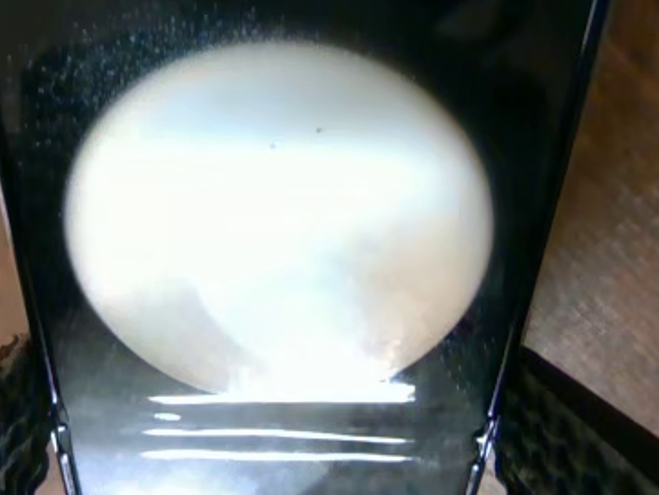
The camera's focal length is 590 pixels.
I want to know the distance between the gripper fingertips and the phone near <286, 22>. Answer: 59 mm
